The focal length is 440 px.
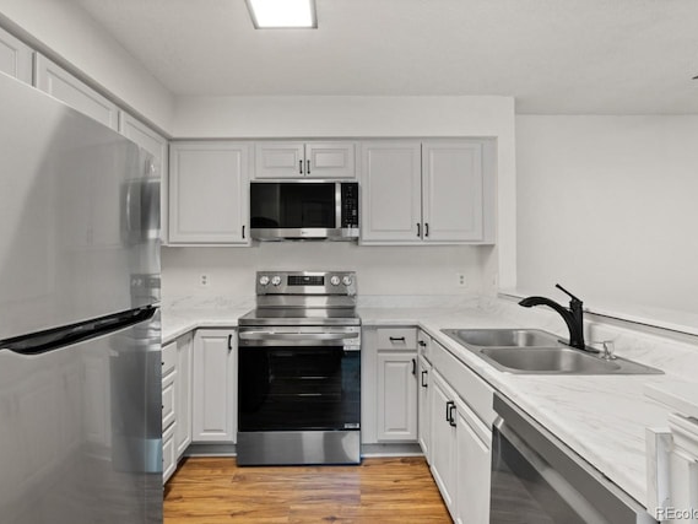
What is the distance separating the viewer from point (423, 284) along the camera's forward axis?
336 centimetres

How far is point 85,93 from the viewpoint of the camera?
2.01 m

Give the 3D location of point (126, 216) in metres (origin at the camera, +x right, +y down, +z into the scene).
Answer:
(-0.59, -0.12, 1.15)

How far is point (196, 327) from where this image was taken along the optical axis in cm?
268

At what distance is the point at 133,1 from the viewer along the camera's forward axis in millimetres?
1886

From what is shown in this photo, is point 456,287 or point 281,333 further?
point 456,287

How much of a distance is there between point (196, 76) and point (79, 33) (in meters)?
0.83

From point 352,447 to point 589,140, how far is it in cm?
291

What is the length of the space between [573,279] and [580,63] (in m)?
1.63

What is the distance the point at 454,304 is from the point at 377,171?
1.16 m

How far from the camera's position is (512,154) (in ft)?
9.97

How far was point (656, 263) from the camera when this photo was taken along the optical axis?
348 centimetres

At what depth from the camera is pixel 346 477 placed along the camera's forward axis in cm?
250

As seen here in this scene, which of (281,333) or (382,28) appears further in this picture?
(281,333)

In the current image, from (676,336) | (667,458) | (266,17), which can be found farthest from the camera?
(266,17)

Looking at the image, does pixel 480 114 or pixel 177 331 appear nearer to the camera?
pixel 177 331

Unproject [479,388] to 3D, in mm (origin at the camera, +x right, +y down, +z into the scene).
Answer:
(448, 436, 1525)

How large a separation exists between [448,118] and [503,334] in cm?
156

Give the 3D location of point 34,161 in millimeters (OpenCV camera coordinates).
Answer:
(-586, -188, 809)

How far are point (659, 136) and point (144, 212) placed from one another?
3.83m

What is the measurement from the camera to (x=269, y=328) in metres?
2.64

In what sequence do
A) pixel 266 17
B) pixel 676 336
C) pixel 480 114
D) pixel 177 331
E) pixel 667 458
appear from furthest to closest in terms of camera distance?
pixel 480 114 → pixel 177 331 → pixel 266 17 → pixel 676 336 → pixel 667 458

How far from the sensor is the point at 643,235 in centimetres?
348
